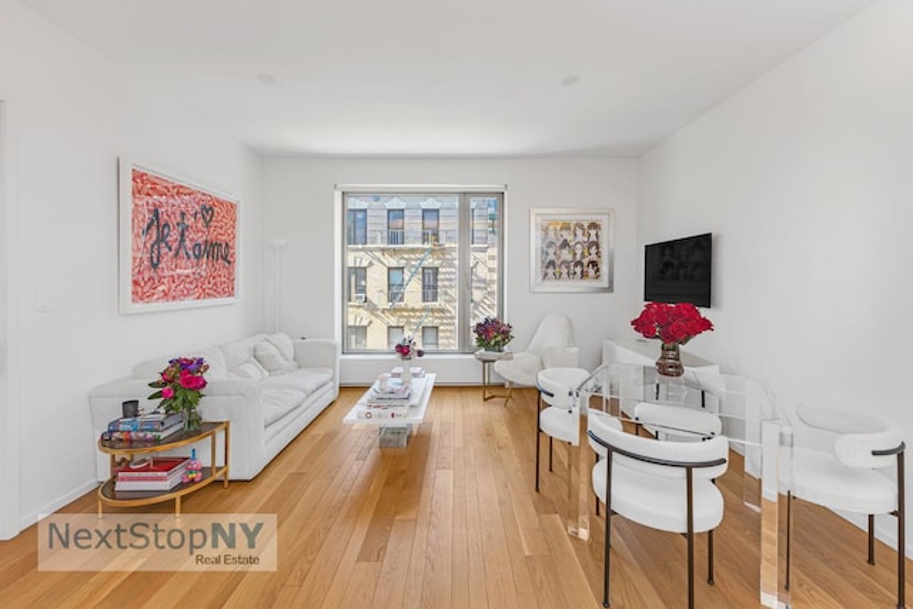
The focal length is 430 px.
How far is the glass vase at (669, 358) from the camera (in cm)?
242.8
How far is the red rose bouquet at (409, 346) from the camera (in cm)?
378.5
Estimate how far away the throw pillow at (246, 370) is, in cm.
396.1
